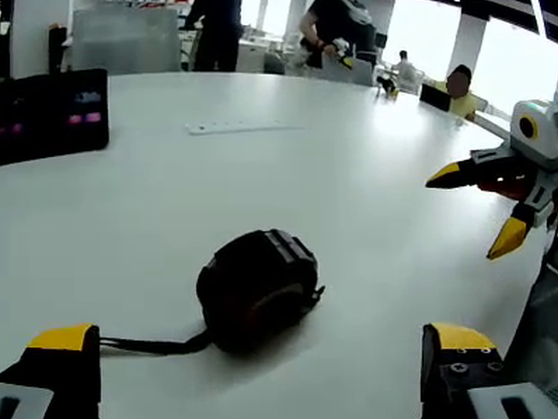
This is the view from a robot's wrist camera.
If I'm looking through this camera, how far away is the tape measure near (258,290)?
It's roughly 17.6 cm from the lens.
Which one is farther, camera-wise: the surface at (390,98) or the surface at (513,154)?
Farther: the surface at (390,98)
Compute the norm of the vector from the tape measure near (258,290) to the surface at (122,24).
The distance is about 122.0 cm.
